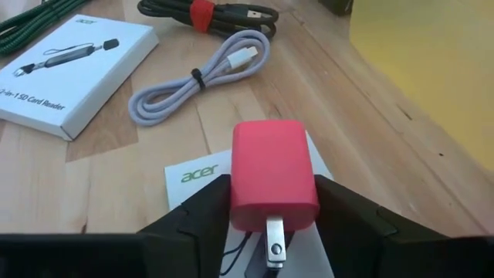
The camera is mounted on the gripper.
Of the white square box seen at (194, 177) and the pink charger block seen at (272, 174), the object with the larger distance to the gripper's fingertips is the white square box.
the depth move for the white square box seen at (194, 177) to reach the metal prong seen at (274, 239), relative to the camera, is closer
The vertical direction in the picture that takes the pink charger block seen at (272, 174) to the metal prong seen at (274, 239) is down.
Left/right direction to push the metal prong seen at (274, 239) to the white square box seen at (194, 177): left.
